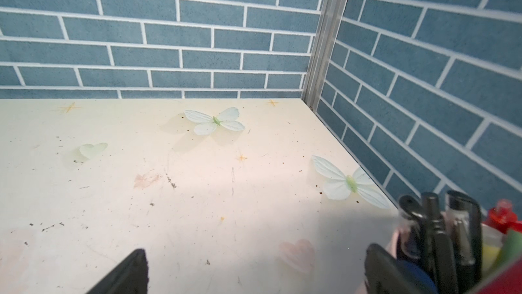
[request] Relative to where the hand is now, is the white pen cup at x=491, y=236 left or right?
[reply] right
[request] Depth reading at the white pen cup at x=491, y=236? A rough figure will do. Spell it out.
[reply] twelve centimetres
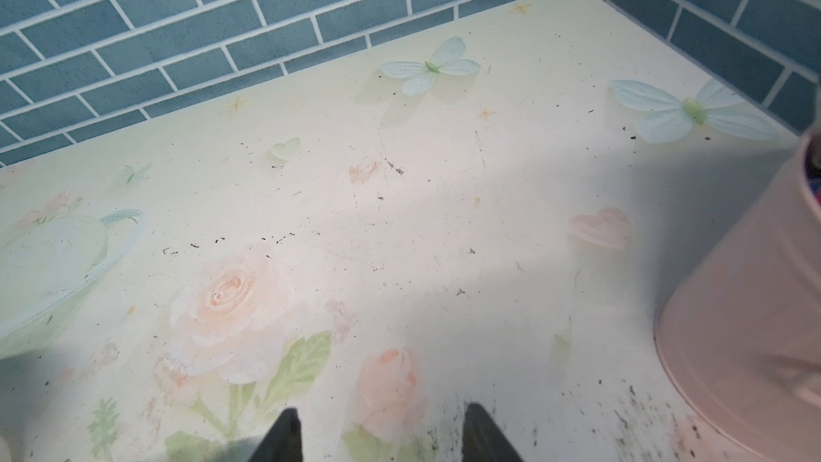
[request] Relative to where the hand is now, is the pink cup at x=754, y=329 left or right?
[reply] right
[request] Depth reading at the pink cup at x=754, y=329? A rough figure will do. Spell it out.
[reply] thirteen centimetres
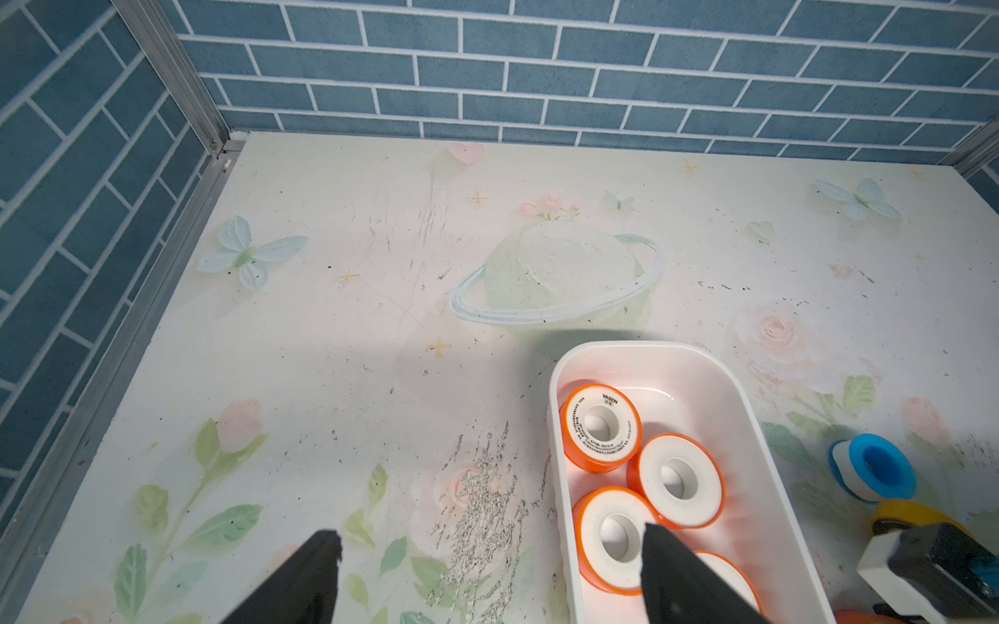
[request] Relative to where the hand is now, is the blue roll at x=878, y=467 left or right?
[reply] right
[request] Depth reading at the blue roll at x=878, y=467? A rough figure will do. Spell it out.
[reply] thirty-two centimetres
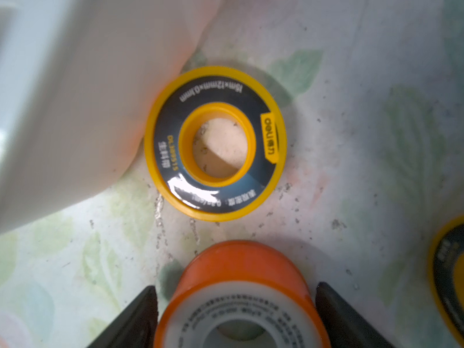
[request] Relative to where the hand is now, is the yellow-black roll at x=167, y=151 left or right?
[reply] left
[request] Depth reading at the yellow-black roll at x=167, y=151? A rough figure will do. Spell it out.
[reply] seven centimetres
